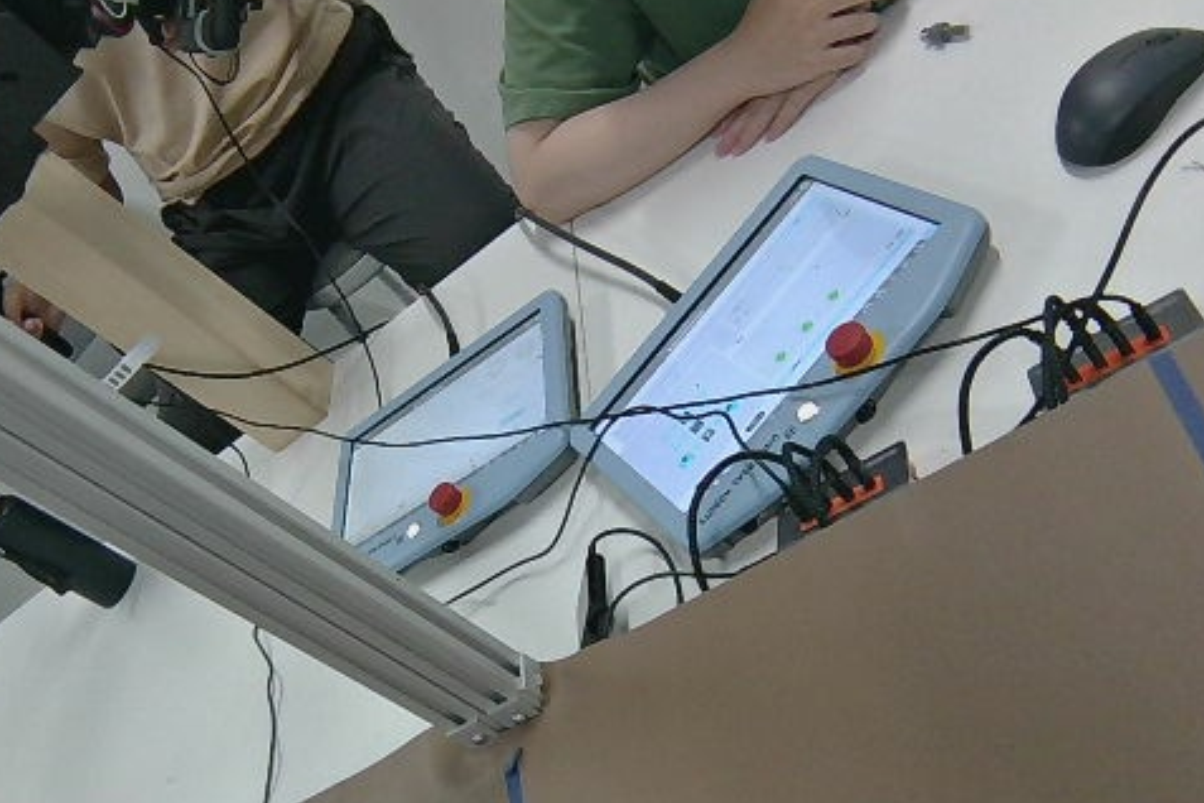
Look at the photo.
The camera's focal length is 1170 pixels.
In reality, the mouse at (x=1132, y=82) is 2.4 inches wide.
